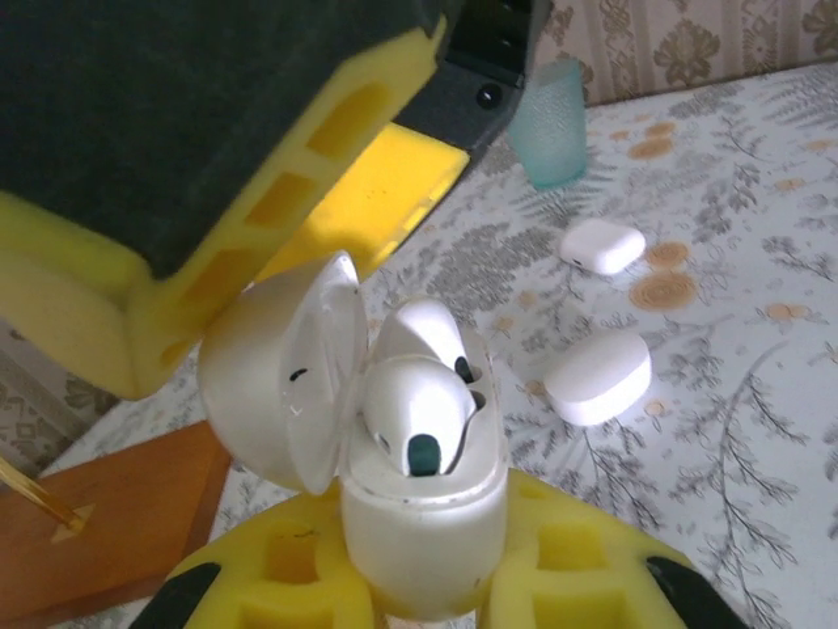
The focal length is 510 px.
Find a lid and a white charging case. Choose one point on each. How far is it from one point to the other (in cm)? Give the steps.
Lid: at (280, 357), depth ≈ 5.4 cm
White charging case: at (600, 376), depth ≈ 26.1 cm
Difference across the image ≈ 10.9 cm
Depth difference = 26.1 − 5.4 = 20.7 cm
Distance = √(difference across the image² + depth difference²) = √(10.9² + 20.7²) = 23.4 cm
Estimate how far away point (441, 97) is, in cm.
11.9
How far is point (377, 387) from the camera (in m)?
0.061
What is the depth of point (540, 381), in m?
0.307
